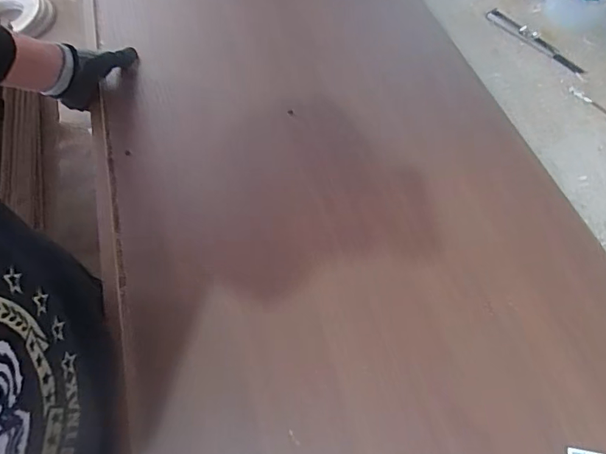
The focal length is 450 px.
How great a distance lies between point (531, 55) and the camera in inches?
28.42

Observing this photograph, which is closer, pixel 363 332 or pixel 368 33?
pixel 363 332

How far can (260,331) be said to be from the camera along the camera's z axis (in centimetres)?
51.1

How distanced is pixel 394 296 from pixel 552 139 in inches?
13.93

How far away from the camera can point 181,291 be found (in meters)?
0.539

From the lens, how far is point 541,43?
729 millimetres

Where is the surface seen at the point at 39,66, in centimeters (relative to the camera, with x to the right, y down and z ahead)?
(-31.7, -19.6, 56.7)

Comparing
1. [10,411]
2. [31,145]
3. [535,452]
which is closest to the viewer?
[10,411]

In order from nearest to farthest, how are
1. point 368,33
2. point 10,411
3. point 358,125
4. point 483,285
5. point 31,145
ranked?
point 10,411 → point 483,285 → point 358,125 → point 368,33 → point 31,145

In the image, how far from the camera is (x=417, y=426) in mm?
470

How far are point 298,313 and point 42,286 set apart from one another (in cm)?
25.9

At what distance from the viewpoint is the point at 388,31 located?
2.879ft

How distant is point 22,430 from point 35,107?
181.7 centimetres

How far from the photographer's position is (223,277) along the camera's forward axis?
54.4 cm

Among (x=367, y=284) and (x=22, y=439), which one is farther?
(x=367, y=284)

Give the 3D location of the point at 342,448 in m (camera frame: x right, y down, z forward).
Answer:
(0.043, 0.228, 0.477)

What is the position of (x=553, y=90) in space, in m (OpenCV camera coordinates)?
(0.398, -0.216, 0.677)

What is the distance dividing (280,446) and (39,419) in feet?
0.769

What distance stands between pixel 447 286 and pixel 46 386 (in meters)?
0.389

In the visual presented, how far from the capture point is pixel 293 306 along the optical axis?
1.703 feet

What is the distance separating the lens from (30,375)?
0.319 metres

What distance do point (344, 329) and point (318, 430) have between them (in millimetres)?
106
